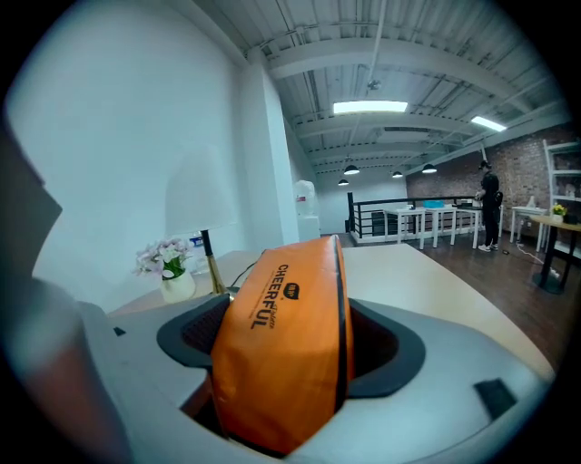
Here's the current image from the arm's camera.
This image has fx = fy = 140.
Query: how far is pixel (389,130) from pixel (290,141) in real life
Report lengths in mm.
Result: 2513 millimetres
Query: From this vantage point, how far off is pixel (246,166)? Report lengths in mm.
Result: 1061 millimetres
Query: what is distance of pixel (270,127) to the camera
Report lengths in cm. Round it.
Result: 97 centimetres
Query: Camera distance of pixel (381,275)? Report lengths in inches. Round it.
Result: 14 inches
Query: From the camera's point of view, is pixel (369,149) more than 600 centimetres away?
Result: no
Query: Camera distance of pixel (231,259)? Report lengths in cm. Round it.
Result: 69 centimetres
